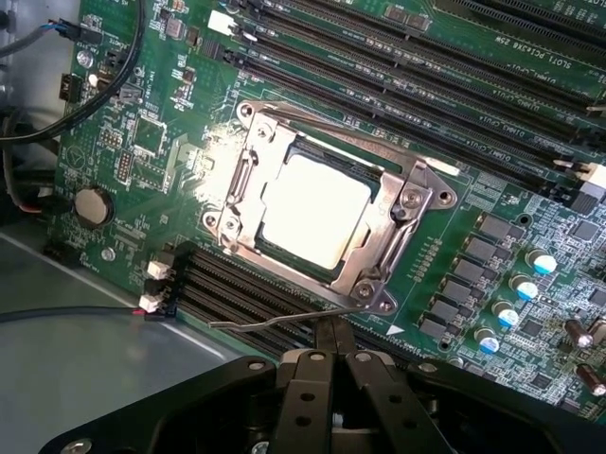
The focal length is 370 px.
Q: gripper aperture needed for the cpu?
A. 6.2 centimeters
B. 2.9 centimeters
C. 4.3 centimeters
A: C.
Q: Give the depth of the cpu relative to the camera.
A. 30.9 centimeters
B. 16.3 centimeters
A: B.
